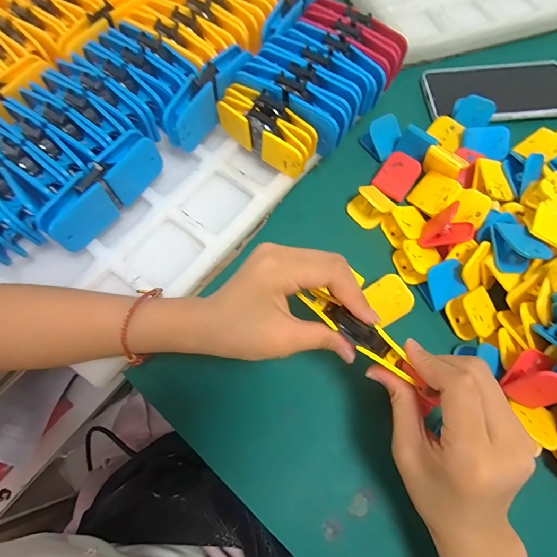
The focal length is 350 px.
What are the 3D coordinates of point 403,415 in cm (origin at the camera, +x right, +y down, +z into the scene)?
(7.6, 8.3, 21.7)

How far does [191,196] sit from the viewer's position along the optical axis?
13.56 inches

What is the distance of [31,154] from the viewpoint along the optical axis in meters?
0.291

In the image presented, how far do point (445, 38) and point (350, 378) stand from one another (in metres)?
0.405

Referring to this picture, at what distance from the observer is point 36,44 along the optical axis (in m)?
0.348

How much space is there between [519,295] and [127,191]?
35.1 cm

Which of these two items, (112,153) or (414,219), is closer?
(112,153)

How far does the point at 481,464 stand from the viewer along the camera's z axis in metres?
0.175

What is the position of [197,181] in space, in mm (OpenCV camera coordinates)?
(-80, -96, 344)

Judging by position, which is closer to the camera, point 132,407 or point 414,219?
point 414,219

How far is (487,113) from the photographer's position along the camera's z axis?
37.8cm

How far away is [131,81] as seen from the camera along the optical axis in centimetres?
32.2

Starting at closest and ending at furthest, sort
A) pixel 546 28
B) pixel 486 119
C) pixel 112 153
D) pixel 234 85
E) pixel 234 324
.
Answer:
pixel 234 324
pixel 112 153
pixel 234 85
pixel 486 119
pixel 546 28

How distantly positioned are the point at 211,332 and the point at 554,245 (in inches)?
11.04

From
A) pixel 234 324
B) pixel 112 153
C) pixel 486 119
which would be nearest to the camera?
pixel 234 324

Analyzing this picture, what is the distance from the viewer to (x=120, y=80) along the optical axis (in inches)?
12.71

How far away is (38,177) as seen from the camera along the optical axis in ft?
0.945

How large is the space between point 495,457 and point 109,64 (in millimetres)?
417

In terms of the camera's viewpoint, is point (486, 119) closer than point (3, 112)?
No

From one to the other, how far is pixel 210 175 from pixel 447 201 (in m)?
0.231

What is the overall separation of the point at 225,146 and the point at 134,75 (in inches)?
3.95

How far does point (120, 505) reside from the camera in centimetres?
33.7

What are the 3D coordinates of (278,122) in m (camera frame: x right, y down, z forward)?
(0.000, -0.138, 0.311)
